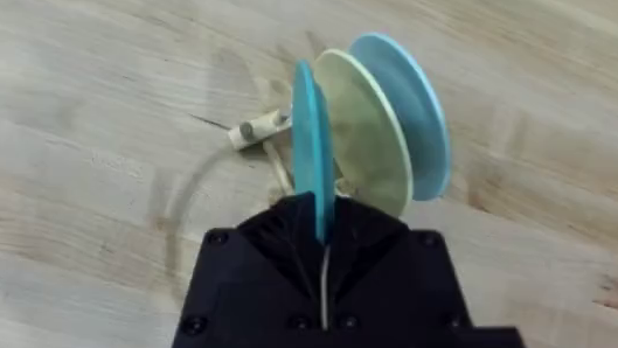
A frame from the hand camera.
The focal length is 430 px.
Using depth, how far is the light-blue plate at (x=409, y=99) from the cream plate at (x=363, y=129)?
roughly 0.036 m
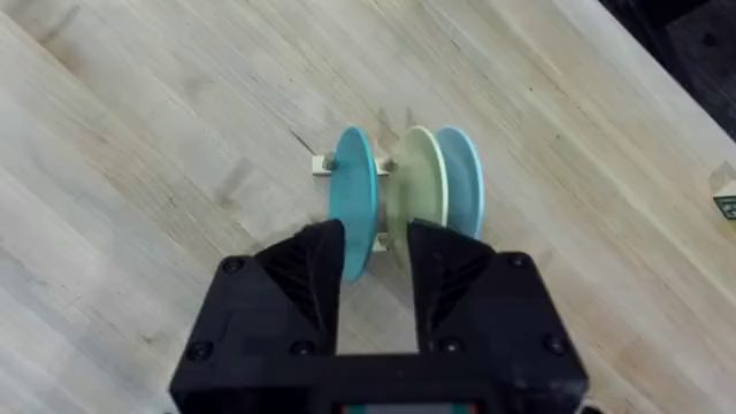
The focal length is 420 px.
Using depth, how far is the surface at (x=92, y=321) from the cream plate at (x=416, y=183)?
roughly 0.287 m
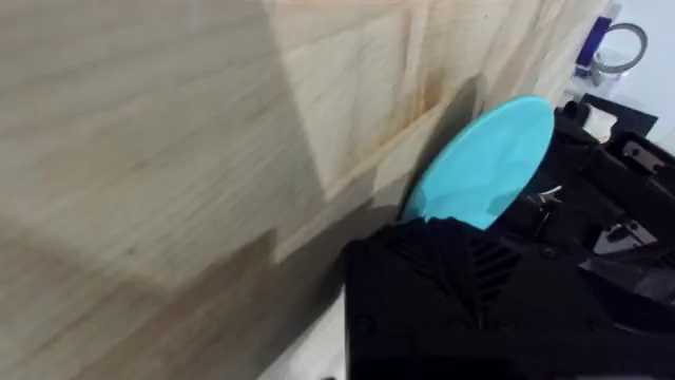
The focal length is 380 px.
Using depth, how far is the surface at (x=348, y=115) from the plate at (x=484, y=168)?
roughly 0.121 m
